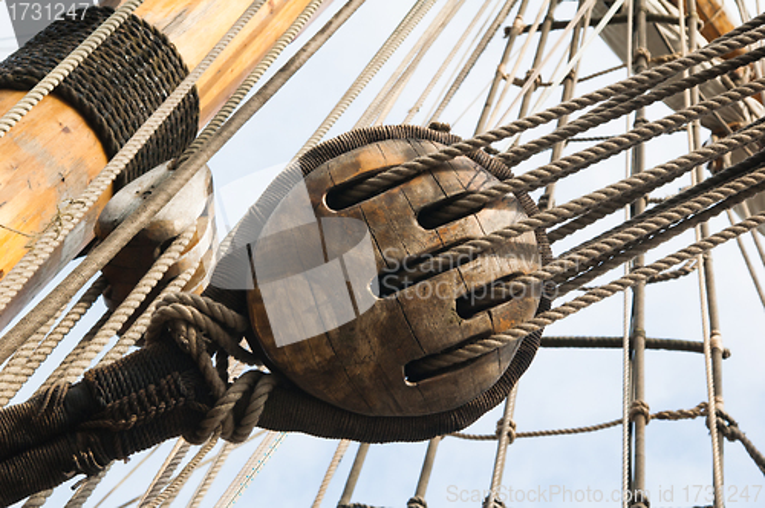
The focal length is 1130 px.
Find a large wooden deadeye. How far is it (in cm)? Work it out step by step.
Location: (383, 288)
Endpoints: (248, 294), (539, 267)
Size in pixels = sqrt((539 - 248)^2 + (294 - 267)^2) = 292 px
Physical size ≈ 30.0 cm
Distance from the camera = focal length * physical size / size in pixels = 1130 * 30.0 / 292 = 116.1 cm
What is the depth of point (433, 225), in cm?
117.8
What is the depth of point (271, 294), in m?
1.157
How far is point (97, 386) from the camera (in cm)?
113.3
